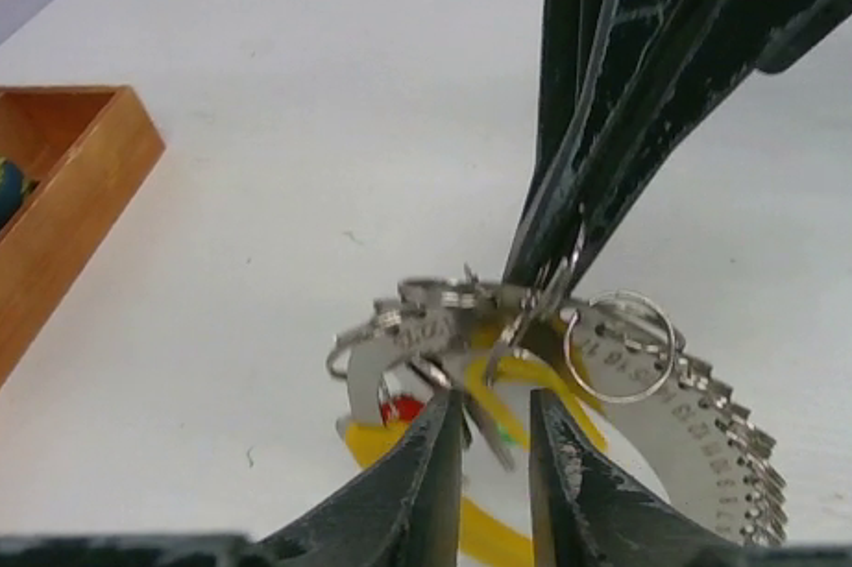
Query: Please estimate the fingertips' distance from the orange wooden tray at x=89, y=144. Roughly is fine.
Result: 36 cm
